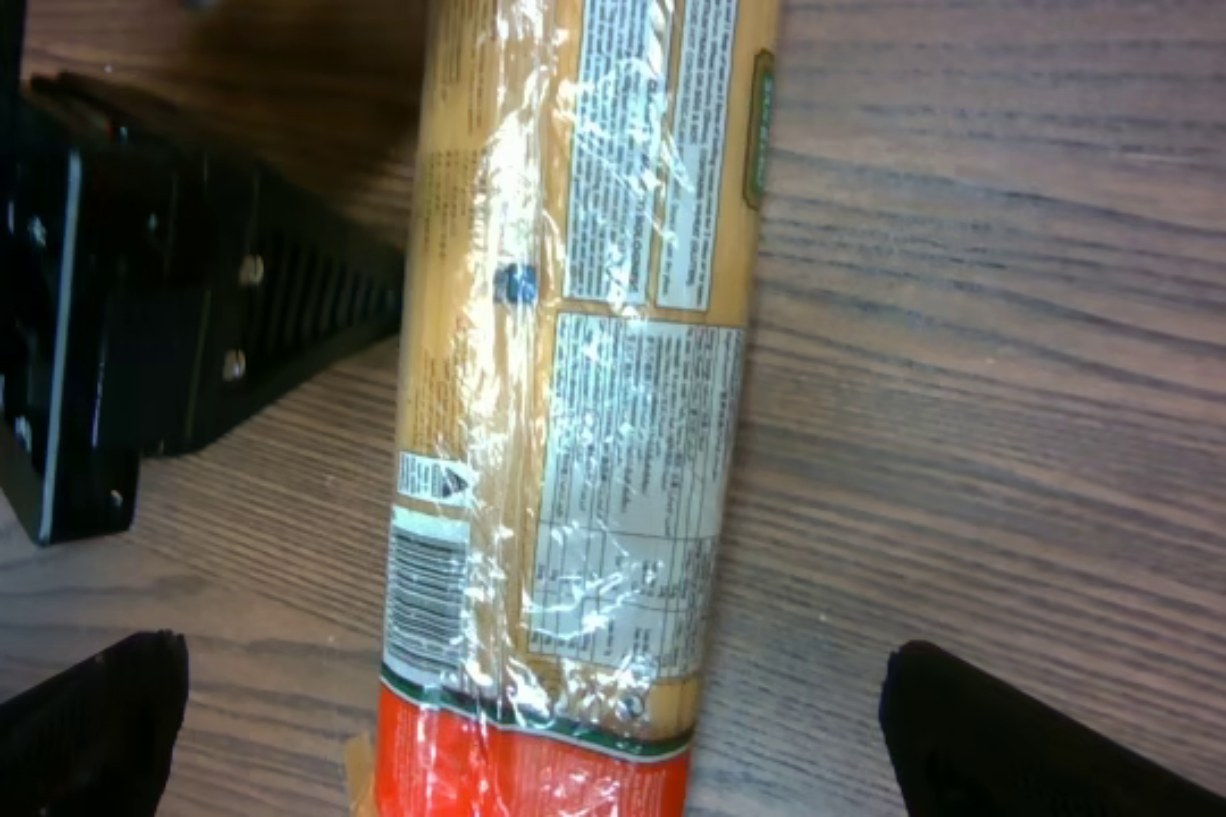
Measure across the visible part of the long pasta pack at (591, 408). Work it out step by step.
Actual size ~ 7.9 cm
Endpoints: (401, 391), (733, 422)
Size in the image = sqrt((733 - 401)**2 + (422 - 391)**2) = 333 px
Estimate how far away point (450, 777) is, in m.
0.180
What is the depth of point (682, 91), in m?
0.155
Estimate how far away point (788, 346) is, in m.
0.181
